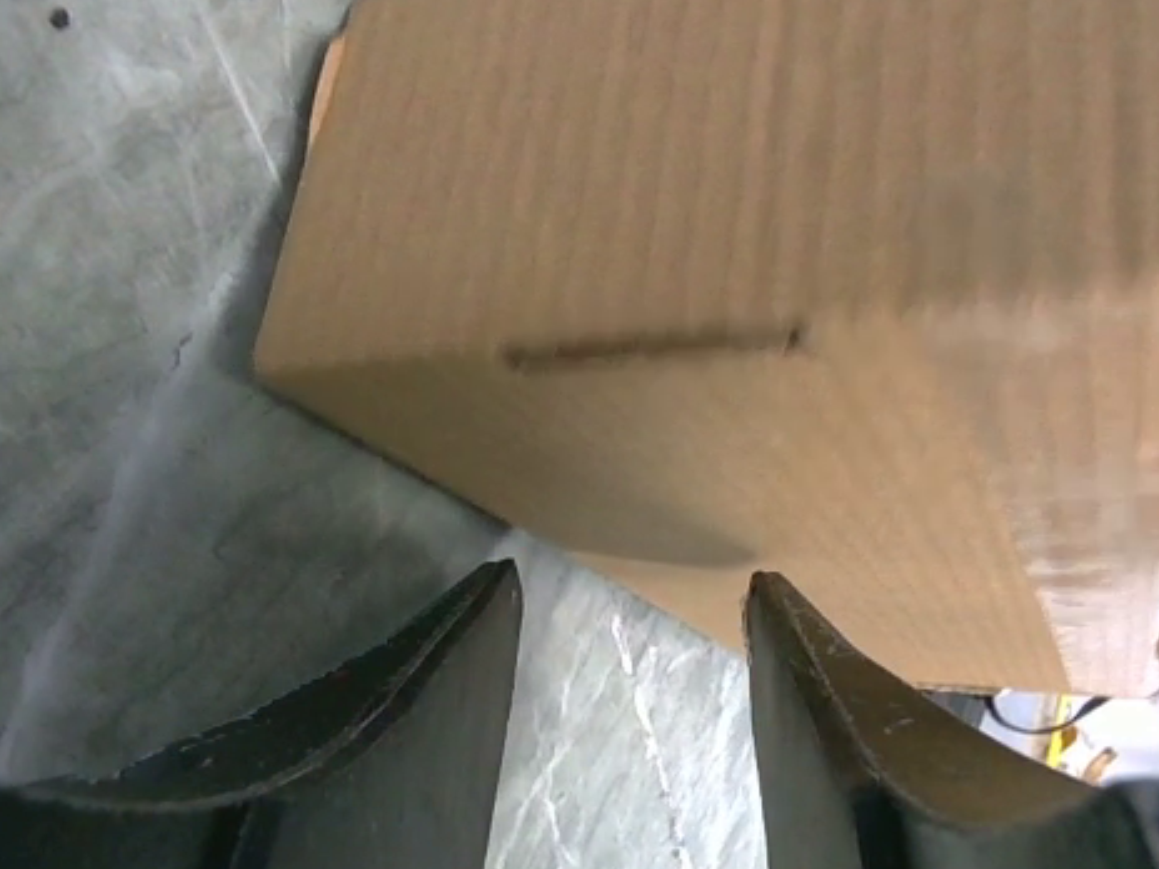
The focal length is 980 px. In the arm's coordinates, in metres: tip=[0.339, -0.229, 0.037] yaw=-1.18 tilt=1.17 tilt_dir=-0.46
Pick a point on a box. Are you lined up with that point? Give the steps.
Box: pixel (890, 235)
Going straight down, the gripper lands at: (500, 561)
Offset right in the picture: about -0.039 m (measured parallel to the ground, though from here the point appears right of the landing spot)
Offset up in the picture: about 0.052 m
Picture right, in the arm's axes = (cos(yaw), sin(yaw)) = (cos(-1.18), sin(-1.18)) = (0.381, -0.925)
Picture up, in the arm's axes = (-sin(yaw), cos(yaw)) = (0.925, 0.381)
Move = offset right * picture right + offset up * picture up = -0.039 * (0.381, -0.925) + 0.052 * (0.925, 0.381) = (0.033, 0.056) m
New position = tip + move = (0.339, -0.229) + (0.033, 0.056) = (0.372, -0.173) m
Distance to move = sqrt(0.033^2 + 0.056^2) = 0.065 m
Lined up (within 0.02 m)? 0.065 >= 0.02, so no
